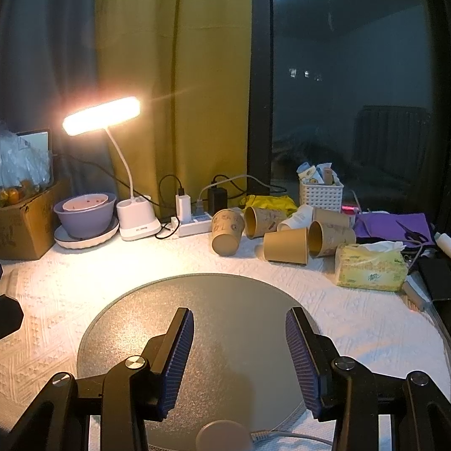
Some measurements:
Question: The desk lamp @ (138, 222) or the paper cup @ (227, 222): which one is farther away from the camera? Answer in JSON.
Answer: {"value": "desk lamp"}

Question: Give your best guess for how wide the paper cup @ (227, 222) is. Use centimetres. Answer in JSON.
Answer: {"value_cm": 6}

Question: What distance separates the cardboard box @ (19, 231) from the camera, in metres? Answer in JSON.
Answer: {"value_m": 0.42}

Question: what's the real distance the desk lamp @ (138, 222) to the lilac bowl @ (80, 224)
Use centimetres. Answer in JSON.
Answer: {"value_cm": 15}

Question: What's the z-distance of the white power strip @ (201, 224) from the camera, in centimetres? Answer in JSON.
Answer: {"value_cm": 60}

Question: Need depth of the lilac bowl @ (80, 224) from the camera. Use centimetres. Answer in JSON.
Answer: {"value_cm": 50}

